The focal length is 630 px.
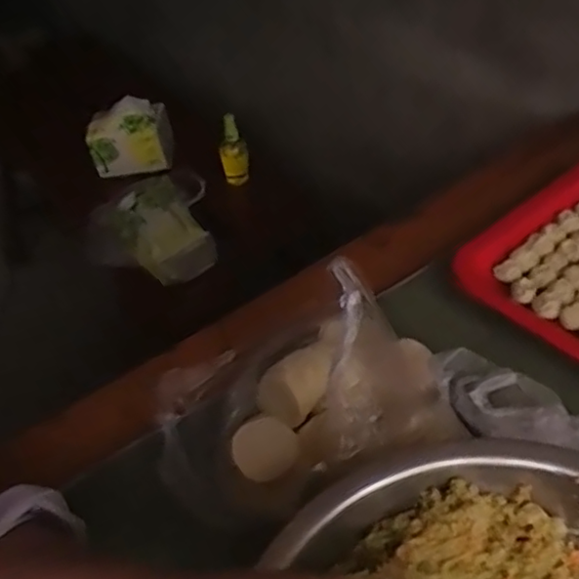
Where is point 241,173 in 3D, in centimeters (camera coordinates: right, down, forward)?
(-8.0, -19.4, 104.2)

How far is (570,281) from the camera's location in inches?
21.07

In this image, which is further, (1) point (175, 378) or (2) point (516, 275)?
(2) point (516, 275)

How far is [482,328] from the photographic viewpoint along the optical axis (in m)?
0.53

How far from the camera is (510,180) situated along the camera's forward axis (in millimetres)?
688

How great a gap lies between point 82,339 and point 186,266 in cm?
90.7

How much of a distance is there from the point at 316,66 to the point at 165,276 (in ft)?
1.50

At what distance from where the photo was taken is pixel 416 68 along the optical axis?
118.7cm

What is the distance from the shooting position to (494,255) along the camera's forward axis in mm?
569

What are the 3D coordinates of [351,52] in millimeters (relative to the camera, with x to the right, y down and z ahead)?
(109, -412, 1086)

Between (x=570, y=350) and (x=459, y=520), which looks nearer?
(x=459, y=520)

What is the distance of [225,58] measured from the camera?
974 millimetres

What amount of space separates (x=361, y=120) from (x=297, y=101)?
6.88 inches

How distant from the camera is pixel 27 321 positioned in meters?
1.68

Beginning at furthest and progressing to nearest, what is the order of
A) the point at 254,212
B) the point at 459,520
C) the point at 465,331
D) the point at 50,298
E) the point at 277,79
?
the point at 50,298 > the point at 254,212 > the point at 277,79 > the point at 465,331 > the point at 459,520

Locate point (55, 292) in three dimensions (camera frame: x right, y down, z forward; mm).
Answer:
(-623, 8, 1661)

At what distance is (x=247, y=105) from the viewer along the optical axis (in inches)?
42.26

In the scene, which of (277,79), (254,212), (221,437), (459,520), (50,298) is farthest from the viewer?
(50,298)

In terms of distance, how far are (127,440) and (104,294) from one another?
4.051 feet

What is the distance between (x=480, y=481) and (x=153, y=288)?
1.29 m

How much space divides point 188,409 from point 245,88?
0.69 meters

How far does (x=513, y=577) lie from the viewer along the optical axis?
1.189 feet

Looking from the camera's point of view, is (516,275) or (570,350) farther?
(516,275)
